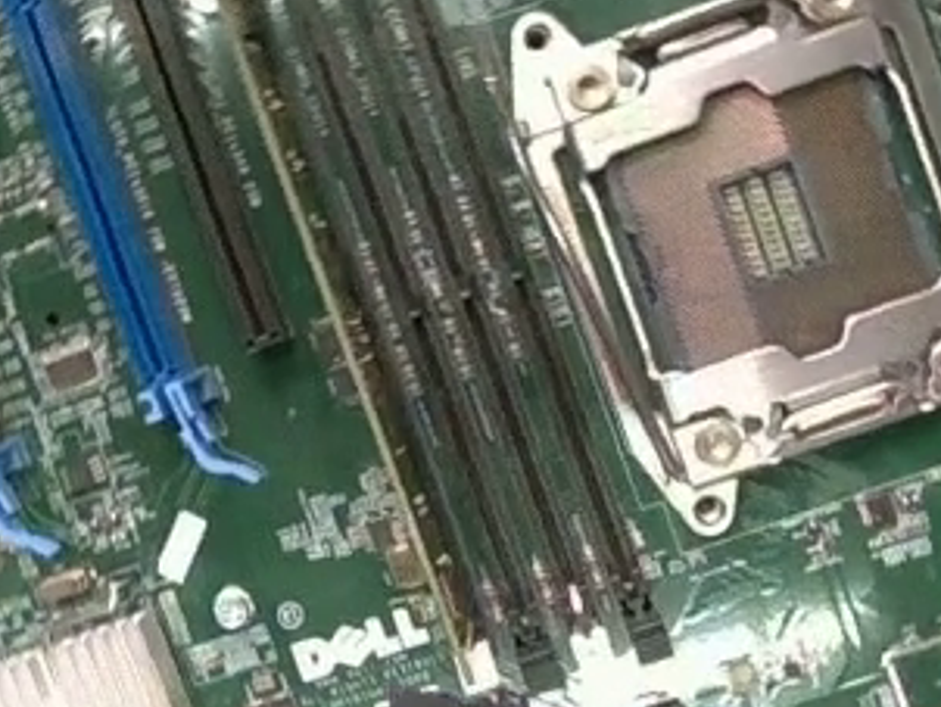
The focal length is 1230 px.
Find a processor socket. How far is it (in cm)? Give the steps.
Location: (774, 232)
Edges: (694, 9), (850, 433)
Apparent span = √((850 − 694)² + (433 − 9)²) = 452 px
Actual span ≈ 8.2 cm
Depth = focal length × actual span / apparent span = 1230 × 8.2 / 452 = 22.3 cm
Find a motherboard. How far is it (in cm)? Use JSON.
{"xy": [344, 172], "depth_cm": 23.3}
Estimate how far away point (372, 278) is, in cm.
23.3
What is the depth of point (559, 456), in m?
0.232
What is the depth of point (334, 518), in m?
0.238
